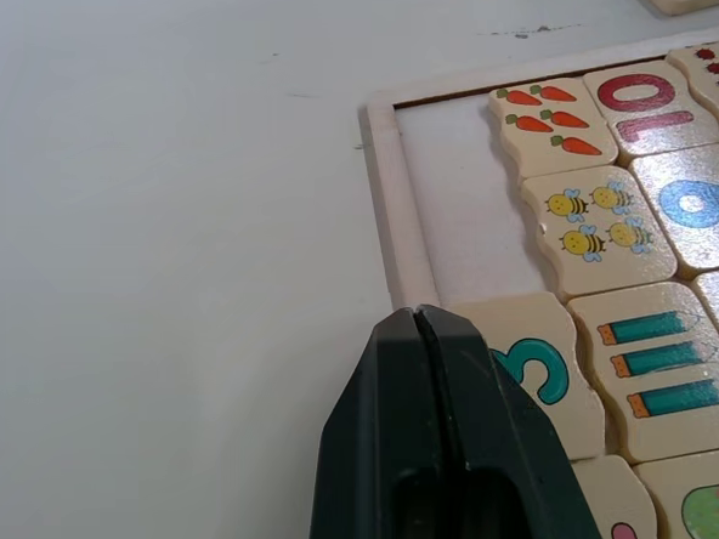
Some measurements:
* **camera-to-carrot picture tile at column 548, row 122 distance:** 14 cm
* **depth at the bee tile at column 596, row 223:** 12 cm
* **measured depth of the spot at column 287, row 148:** 15 cm
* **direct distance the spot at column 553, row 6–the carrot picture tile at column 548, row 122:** 7 cm
